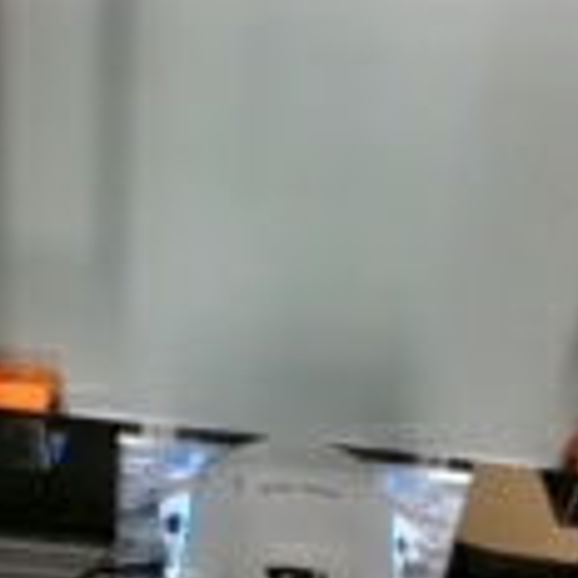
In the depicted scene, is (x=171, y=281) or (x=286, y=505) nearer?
(x=171, y=281)

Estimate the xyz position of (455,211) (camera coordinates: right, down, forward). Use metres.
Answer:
(0.073, -0.034, 0.327)

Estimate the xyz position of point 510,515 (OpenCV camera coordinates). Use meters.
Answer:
(0.251, 0.257, 0.846)

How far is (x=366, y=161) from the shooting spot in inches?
12.53

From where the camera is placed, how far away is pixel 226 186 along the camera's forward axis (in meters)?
0.33

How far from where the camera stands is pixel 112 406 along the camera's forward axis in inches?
15.05

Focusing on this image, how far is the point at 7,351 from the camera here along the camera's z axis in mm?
365

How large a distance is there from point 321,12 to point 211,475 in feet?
1.09

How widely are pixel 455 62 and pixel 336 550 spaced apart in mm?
299

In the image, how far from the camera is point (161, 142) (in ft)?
1.04

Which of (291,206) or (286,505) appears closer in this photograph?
(291,206)

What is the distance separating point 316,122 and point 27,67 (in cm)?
11.5

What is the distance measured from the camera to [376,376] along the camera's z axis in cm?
36.9

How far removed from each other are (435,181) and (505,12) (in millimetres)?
70

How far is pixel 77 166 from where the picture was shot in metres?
0.32

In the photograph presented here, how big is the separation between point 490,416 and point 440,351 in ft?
0.16

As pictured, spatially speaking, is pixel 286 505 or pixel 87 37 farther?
pixel 286 505

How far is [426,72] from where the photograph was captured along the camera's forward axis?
30.1 centimetres

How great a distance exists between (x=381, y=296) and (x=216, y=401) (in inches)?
3.95

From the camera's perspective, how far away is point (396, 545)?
1.659ft

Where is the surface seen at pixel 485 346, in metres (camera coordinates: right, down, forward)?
(0.094, 0.028, 0.359)
